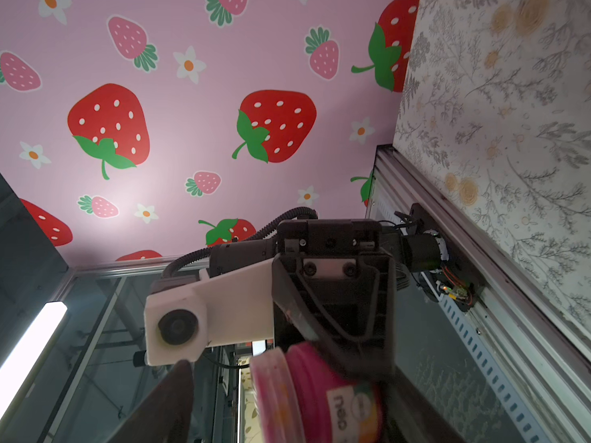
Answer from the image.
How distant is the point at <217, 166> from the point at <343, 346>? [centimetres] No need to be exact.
64
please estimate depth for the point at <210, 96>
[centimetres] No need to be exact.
58
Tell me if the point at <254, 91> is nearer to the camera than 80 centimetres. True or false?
True.
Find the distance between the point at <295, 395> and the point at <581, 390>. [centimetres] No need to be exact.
37
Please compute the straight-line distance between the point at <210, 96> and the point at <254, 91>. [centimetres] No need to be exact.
10
